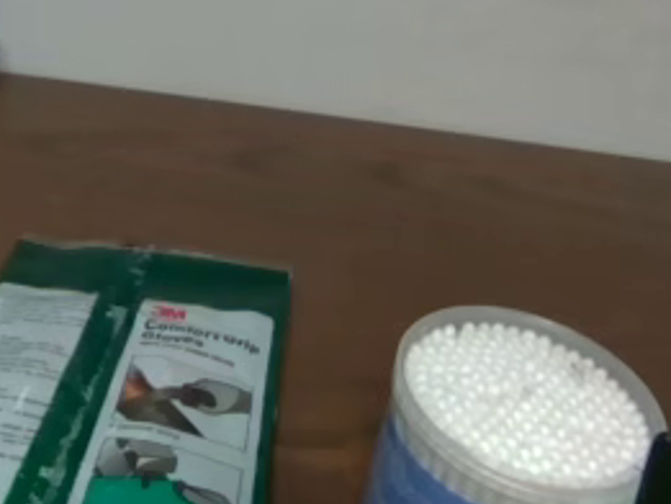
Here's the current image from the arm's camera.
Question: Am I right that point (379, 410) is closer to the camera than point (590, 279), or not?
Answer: yes

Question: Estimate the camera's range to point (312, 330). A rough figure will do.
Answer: 40 cm

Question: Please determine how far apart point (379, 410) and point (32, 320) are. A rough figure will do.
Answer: 15 cm

